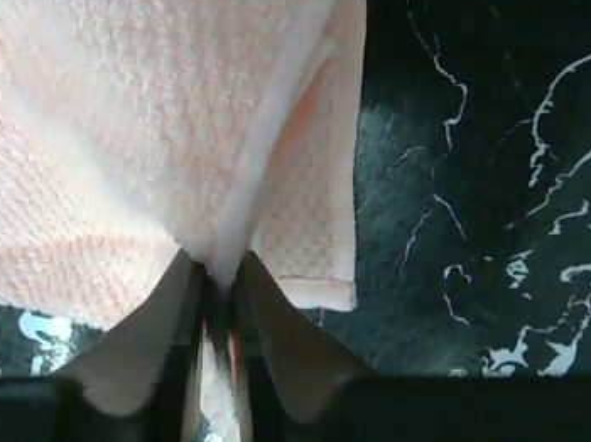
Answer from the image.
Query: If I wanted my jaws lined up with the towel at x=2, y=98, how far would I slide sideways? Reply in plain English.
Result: Close to 6.1 cm to the left.
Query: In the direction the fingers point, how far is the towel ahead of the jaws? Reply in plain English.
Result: 5.6 cm ahead.
